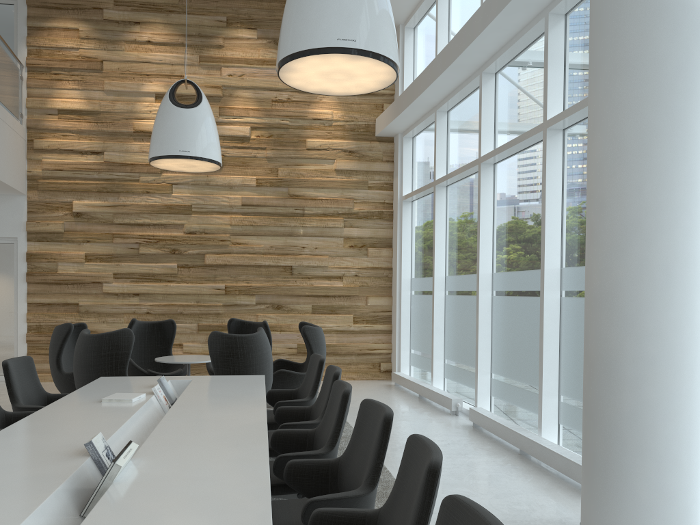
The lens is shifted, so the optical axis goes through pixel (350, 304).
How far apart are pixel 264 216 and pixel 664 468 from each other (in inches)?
321

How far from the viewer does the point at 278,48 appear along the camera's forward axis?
4.20 m

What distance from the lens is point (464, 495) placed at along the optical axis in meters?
4.64

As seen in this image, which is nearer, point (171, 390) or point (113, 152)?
point (171, 390)

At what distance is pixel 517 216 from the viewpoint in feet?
22.1

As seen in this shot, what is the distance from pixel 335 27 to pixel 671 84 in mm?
2026

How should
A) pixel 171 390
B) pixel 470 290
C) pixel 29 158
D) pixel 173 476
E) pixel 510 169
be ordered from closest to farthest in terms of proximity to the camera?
pixel 173 476 < pixel 171 390 < pixel 510 169 < pixel 470 290 < pixel 29 158

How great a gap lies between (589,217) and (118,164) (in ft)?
28.1

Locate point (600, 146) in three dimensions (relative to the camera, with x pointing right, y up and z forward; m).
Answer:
(1.46, 0.92, 3.54)

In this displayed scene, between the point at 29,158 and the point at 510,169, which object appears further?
the point at 29,158

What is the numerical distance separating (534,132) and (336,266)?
16.9 feet

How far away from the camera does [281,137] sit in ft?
34.3

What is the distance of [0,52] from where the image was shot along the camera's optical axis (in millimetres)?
8814

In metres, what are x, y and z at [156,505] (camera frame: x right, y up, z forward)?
(-0.72, -0.75, 2.26)

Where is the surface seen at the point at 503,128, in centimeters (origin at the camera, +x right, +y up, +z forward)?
(180, 206, 710)

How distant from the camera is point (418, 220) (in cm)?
1008

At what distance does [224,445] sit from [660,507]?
2412mm

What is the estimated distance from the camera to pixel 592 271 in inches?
142

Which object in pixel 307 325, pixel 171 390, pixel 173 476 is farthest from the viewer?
pixel 307 325

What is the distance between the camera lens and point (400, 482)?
2432 mm

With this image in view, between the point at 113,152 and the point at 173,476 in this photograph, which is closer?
the point at 173,476

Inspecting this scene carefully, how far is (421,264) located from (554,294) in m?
4.23

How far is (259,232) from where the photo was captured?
1043 cm
